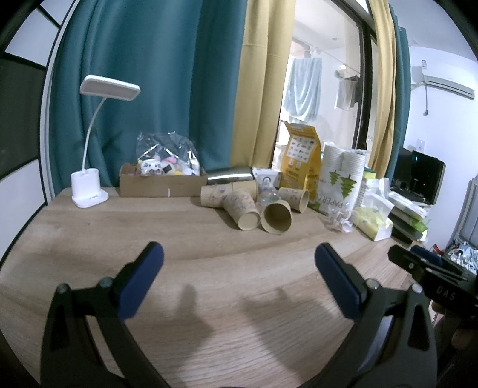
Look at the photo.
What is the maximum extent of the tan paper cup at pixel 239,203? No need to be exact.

Approx. 10 cm.

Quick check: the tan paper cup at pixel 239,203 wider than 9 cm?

No.

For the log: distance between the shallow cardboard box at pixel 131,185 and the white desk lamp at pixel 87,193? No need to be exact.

Approx. 14 cm.

